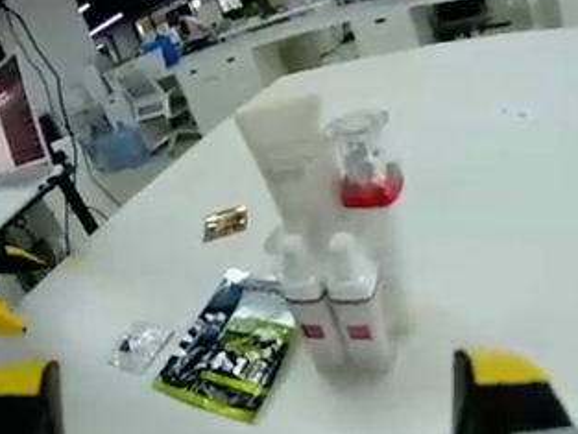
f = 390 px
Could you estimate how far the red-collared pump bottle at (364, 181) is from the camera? 23.2 centimetres
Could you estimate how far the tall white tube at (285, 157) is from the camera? 24.4 centimetres
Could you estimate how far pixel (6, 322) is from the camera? 22.6 centimetres
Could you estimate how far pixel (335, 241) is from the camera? 21.8 centimetres
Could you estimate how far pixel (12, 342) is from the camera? 43.0 centimetres
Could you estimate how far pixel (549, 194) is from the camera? 33.8 centimetres
